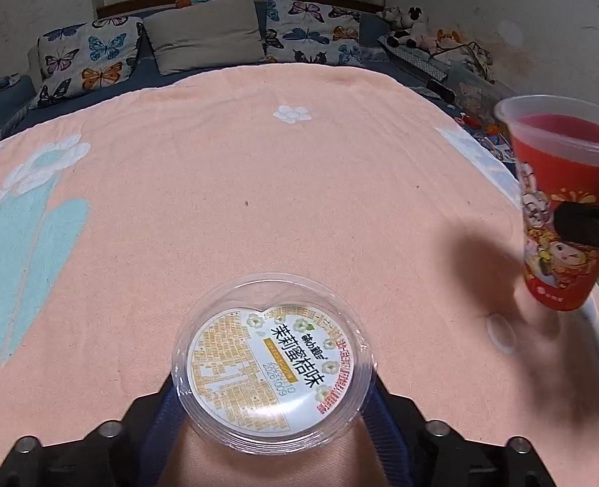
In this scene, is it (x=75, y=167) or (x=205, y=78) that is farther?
(x=205, y=78)

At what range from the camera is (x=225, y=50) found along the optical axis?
1399 millimetres

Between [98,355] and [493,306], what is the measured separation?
0.230 meters

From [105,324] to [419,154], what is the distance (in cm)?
29.4

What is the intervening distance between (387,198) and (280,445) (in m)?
0.185

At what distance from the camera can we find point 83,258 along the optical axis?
154 mm

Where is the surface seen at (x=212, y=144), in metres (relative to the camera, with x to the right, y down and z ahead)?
(-0.069, -0.084, 0.242)

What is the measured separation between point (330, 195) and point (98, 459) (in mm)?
196

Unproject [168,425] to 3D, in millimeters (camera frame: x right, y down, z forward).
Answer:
(-41, 56, 78)

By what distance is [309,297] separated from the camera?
115 mm

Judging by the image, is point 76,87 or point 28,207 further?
point 76,87

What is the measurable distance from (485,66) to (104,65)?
2.020 metres

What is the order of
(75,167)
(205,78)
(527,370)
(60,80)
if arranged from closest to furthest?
(527,370) → (75,167) → (205,78) → (60,80)

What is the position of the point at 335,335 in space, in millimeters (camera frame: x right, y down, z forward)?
(13, 32, 105)

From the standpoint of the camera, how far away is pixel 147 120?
0.876 feet

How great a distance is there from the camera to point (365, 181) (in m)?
0.232

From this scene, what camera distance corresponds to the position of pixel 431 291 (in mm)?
171

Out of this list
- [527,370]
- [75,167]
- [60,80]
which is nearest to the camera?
[527,370]

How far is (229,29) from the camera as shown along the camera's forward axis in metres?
1.376

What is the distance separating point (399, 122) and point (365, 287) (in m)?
0.248

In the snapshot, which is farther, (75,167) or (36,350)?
(75,167)

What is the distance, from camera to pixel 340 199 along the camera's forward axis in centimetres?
21.3

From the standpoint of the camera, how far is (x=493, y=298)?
0.175 m
